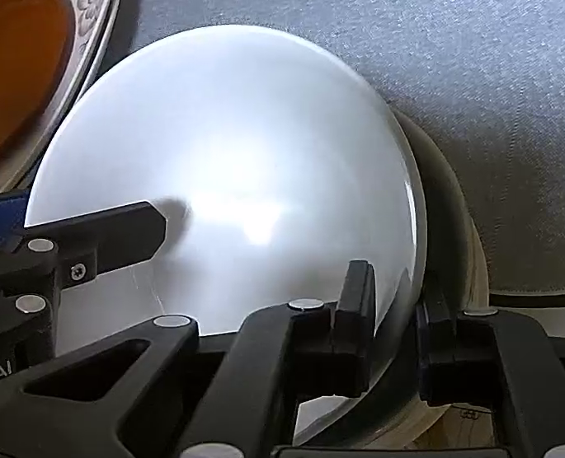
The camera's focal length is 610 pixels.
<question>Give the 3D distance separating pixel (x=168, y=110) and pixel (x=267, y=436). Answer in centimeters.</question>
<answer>~11.9 cm</answer>
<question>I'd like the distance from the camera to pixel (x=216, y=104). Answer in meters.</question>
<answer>~0.164 m</answer>
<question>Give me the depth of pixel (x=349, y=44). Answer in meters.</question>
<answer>~0.290 m</answer>
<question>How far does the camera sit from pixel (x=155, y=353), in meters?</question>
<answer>~0.086 m</answer>
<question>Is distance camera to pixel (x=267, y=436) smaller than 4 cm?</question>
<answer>no</answer>
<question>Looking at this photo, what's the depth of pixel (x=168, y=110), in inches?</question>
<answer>~6.6 in</answer>
